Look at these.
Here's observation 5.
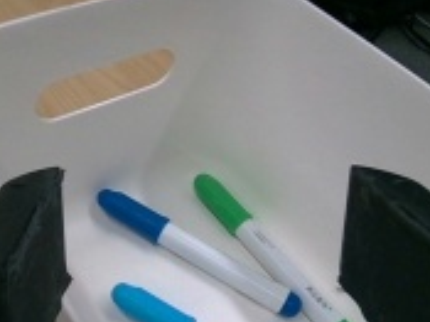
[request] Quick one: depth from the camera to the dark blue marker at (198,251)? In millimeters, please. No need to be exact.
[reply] 316
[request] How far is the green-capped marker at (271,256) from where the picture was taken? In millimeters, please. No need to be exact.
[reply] 323
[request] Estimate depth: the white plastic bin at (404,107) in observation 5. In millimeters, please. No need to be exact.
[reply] 253
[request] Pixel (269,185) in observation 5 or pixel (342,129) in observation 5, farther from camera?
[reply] pixel (269,185) in observation 5
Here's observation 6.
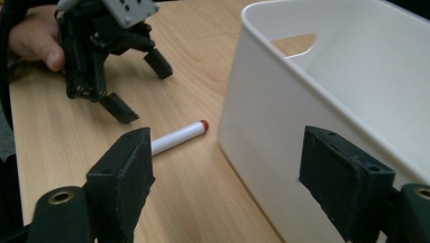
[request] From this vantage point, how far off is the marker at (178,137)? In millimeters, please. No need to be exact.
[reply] 264
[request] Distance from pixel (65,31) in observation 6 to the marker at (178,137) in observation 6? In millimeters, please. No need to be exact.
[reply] 155
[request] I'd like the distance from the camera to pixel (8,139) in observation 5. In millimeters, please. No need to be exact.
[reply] 247
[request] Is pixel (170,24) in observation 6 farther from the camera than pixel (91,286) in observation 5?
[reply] yep
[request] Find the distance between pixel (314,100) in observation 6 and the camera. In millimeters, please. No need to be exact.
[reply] 133
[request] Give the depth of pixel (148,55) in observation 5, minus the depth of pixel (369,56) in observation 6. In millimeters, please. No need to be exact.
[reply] 191
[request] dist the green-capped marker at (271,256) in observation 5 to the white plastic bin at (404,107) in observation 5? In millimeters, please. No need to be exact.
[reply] 120
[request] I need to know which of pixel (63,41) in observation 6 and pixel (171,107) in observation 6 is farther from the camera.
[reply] pixel (171,107) in observation 6
